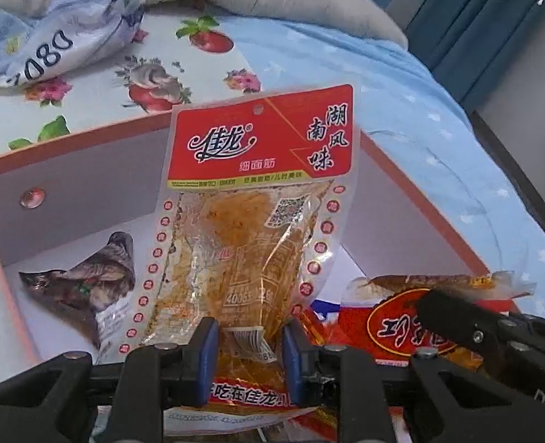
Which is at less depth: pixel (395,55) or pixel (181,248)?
pixel (181,248)

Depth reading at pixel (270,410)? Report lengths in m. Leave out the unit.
0.141

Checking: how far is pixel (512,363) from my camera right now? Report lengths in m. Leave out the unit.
0.111

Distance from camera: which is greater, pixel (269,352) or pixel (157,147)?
pixel (157,147)

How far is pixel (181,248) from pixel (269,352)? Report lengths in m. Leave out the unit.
0.062

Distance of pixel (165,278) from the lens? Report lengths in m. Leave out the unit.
0.173

